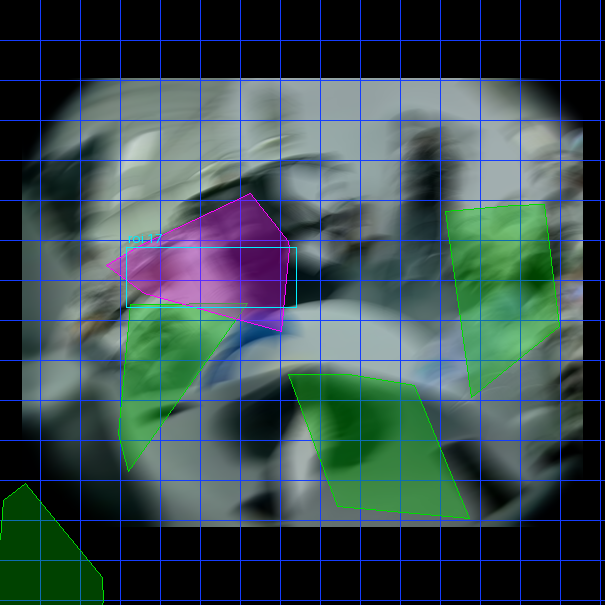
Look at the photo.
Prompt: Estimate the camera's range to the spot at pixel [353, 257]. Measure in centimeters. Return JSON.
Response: {"result_cm": 151.7}

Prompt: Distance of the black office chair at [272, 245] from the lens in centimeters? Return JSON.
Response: {"result_cm": 75.0}

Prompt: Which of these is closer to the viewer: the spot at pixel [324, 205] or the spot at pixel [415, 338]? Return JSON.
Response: {"result": "spot at pixel [415, 338]"}

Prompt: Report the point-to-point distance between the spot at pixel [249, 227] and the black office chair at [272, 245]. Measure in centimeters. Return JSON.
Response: {"result_cm": 16.9}

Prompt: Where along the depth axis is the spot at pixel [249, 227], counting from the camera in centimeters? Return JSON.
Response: {"result_cm": 62.8}

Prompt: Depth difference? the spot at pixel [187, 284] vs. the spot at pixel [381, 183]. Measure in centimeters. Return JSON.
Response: {"result_cm": 87.4}

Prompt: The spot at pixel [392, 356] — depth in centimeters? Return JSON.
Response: {"result_cm": 20.8}

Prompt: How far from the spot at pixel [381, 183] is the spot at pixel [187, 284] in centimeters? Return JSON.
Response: {"result_cm": 333.6}

